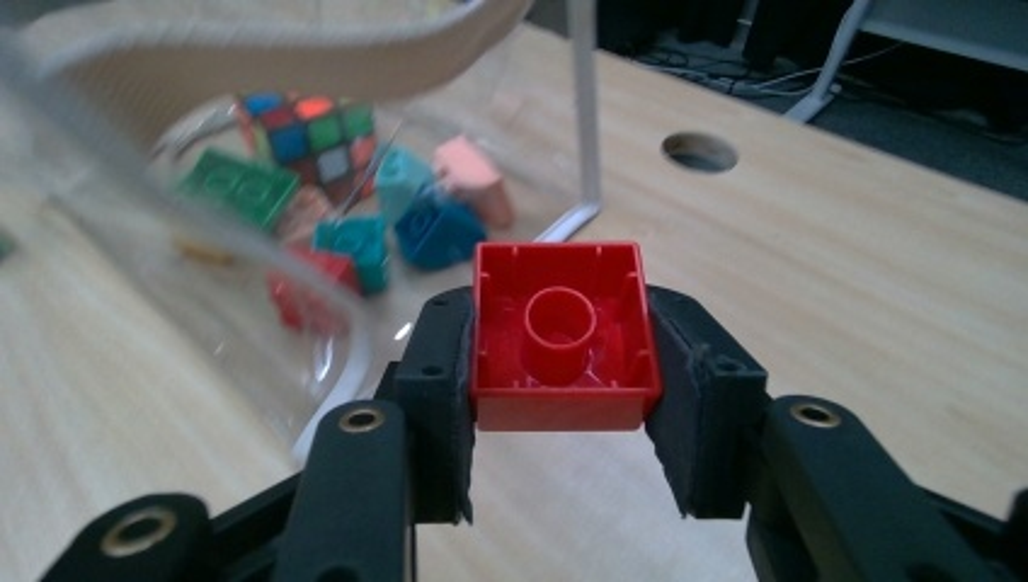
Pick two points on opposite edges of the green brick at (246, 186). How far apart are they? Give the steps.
Actual size ≈ 4.7 cm
Endpoints: (198, 164), (286, 205)
Size in pixels = √((286 - 198)² + (205 - 164)²) = 97 px
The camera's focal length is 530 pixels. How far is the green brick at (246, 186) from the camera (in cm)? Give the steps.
Depth = focal length · actual size / size in pixels = 530 · 4.7 / 97 = 25.7 cm
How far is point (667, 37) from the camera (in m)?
2.018
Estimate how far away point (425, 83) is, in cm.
13.0
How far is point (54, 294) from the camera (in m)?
0.251
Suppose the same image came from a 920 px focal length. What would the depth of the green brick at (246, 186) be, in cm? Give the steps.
Depth = focal length · actual size / size in pixels = 920 · 4.7 / 97 = 44.6 cm
